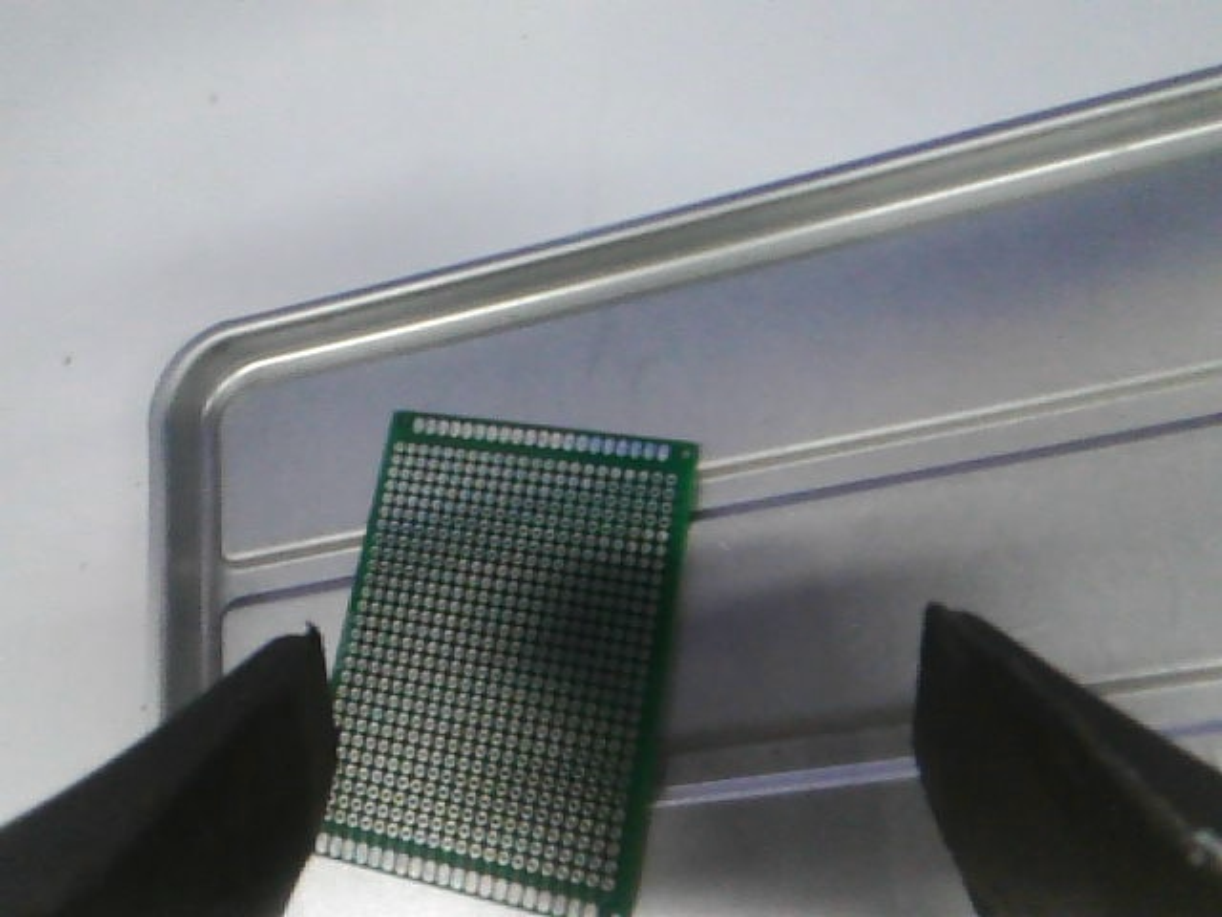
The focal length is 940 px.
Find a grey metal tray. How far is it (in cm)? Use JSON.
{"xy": [940, 354], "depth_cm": 16.6}
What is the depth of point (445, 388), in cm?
18.7
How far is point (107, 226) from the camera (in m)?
0.22
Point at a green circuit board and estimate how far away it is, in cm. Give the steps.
Pixel: (503, 663)
Edge pixels: (343, 639), (664, 685)
Apparent size = √((664 − 343)² + (685 − 639)²) = 324 px
Physical size ≈ 6.1 cm
Depth = focal length × physical size ÷ apparent size = 940 × 6.1 ÷ 324 = 17.7 cm
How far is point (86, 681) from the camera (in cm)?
19.0
